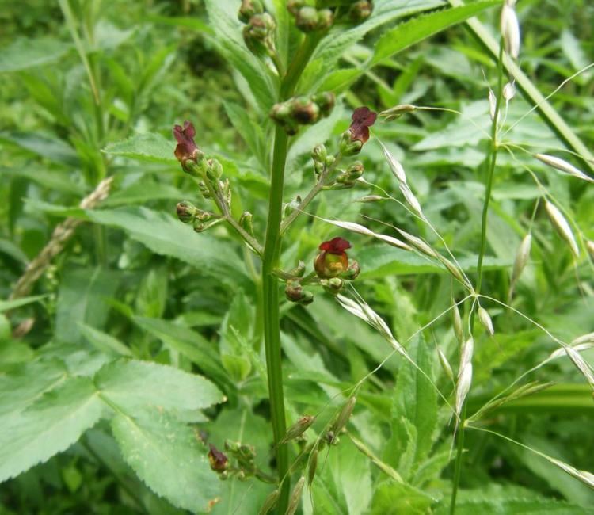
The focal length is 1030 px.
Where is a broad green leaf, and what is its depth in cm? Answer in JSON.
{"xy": [176, 241], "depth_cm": 35.5}
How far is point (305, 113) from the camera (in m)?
0.209
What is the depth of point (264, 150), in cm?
34.1
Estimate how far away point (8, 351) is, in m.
0.335
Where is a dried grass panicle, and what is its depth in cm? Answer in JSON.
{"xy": [59, 242], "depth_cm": 38.8}
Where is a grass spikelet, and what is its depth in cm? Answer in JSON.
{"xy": [562, 227], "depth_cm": 25.5}
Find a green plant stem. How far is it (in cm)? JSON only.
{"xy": [270, 276], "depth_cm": 23.9}
